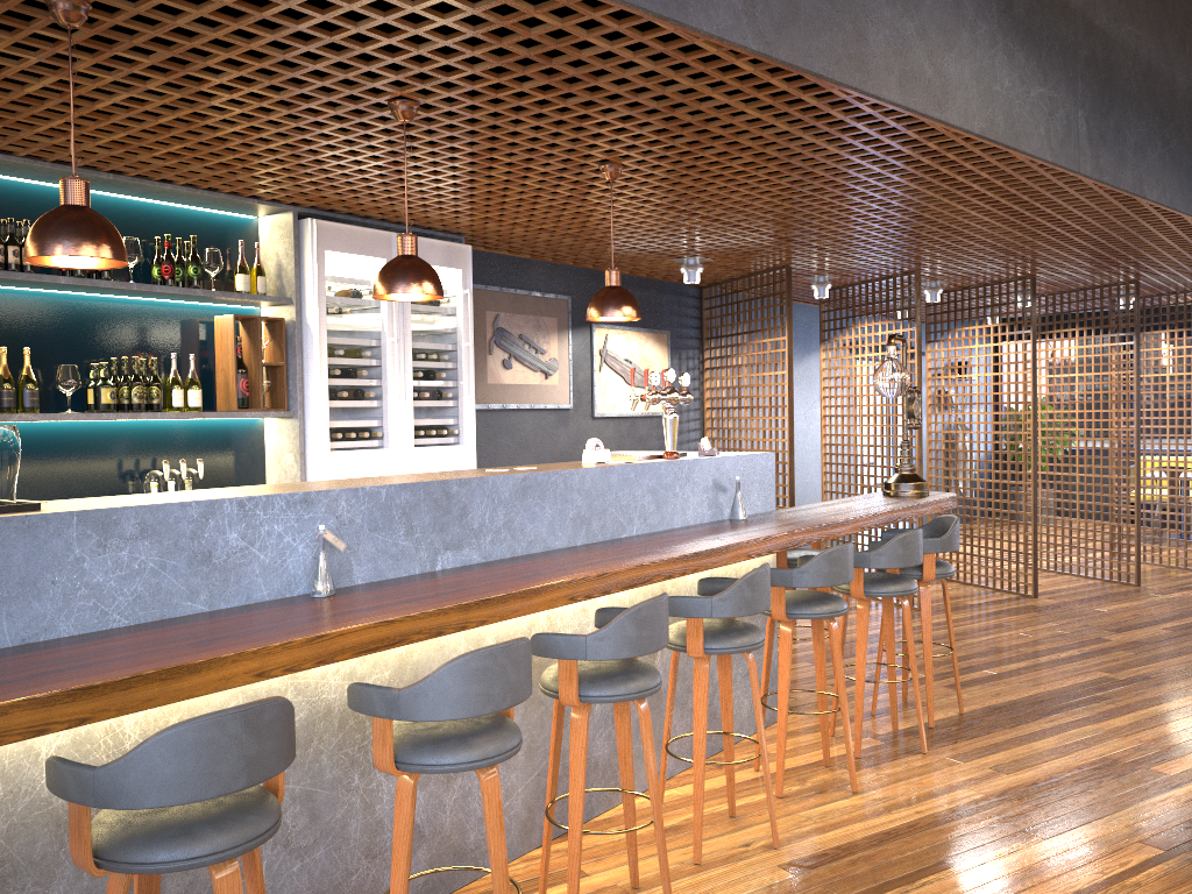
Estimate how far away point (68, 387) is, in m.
4.410
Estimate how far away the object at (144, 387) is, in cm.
482.8
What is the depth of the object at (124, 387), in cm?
469.9
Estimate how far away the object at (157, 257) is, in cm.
490.6
